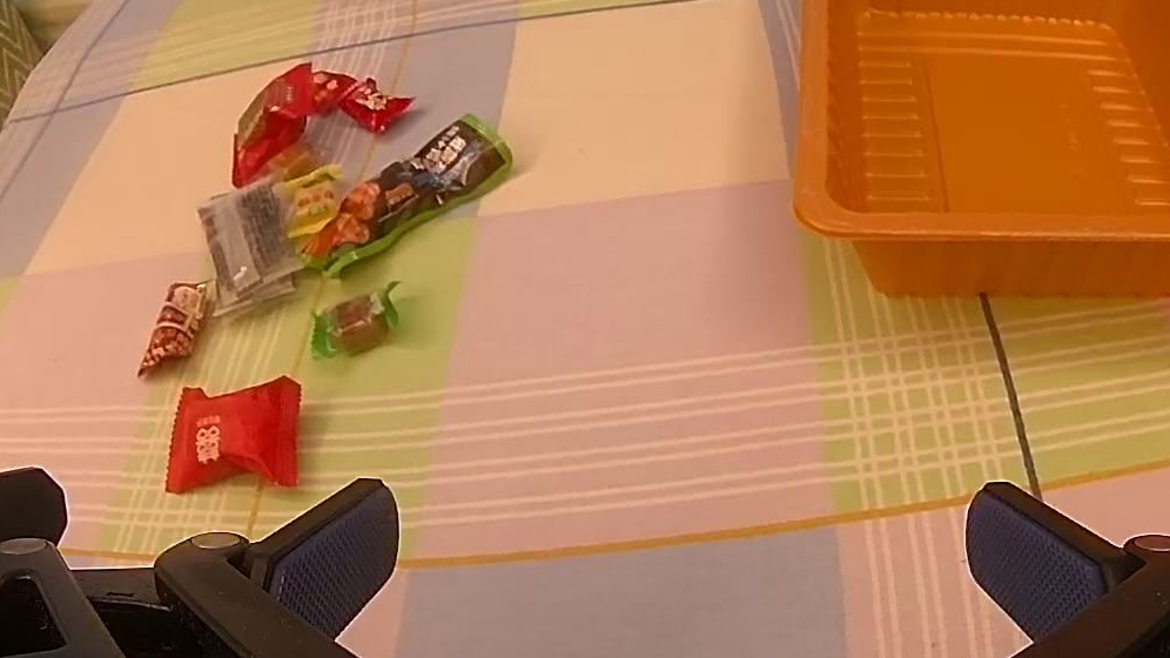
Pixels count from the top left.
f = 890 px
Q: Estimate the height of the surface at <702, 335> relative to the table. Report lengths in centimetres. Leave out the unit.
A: 0.0
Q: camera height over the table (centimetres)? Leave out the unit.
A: 27.3
